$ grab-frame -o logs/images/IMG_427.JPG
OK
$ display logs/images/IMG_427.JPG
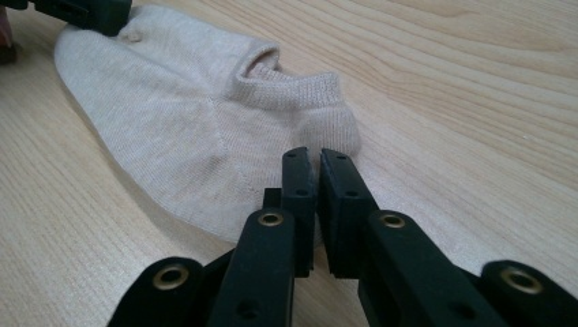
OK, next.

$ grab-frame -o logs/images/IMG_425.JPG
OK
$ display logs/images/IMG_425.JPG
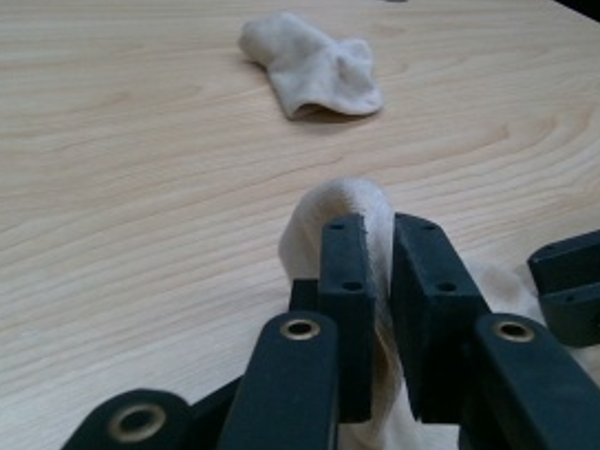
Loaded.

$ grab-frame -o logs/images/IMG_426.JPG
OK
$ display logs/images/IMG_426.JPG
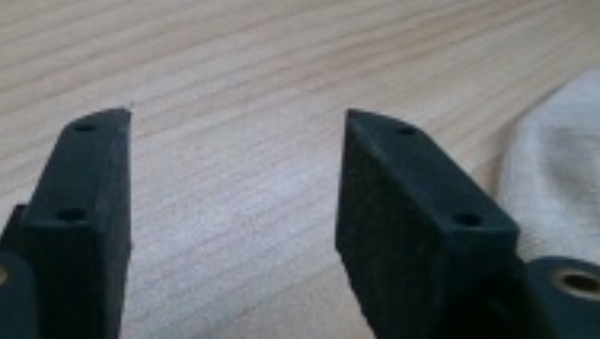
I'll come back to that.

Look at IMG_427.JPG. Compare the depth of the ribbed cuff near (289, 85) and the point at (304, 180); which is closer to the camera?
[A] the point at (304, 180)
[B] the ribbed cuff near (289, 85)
A
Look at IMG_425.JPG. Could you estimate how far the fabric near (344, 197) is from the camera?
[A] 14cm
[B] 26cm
A
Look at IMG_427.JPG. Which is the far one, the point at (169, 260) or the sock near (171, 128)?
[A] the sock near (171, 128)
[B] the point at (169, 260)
A
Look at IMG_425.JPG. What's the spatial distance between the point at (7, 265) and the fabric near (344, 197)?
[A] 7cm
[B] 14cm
B
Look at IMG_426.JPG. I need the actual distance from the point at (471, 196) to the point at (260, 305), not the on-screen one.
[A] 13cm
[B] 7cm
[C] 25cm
B
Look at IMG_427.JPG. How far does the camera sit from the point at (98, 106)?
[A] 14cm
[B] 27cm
A
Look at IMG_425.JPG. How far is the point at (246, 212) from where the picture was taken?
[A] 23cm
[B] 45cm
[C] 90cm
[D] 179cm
A
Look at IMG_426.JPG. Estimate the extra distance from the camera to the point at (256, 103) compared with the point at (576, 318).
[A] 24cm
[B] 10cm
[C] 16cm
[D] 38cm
B
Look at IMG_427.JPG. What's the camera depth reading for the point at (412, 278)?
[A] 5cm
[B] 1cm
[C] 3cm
A
